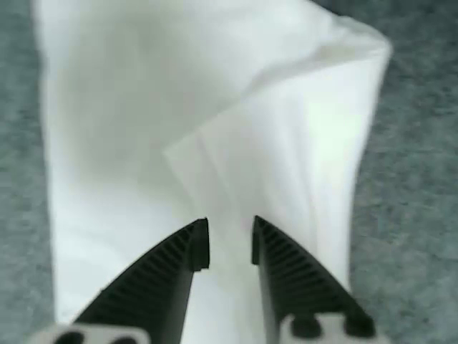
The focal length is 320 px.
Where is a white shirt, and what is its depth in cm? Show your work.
Location: (215, 107)
Endpoints: (47, 172), (356, 172)
Apparent size = 356 - 47 = 309 px
Physical size: about 14.8 cm
Depth = focal length * physical size / apparent size = 320 * 14.8 / 309 = 15.3 cm
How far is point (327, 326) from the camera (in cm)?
7.3
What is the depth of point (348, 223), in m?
0.15
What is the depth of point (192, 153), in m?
0.15
